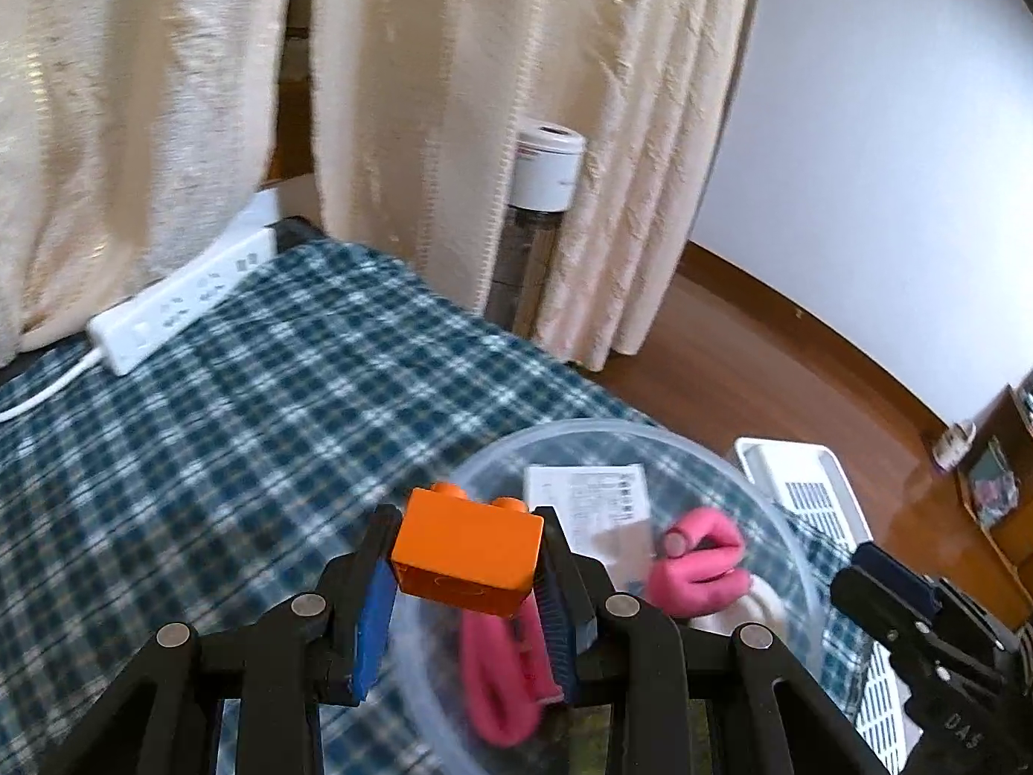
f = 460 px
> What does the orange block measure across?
around 0.032 m
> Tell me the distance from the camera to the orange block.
around 0.095 m
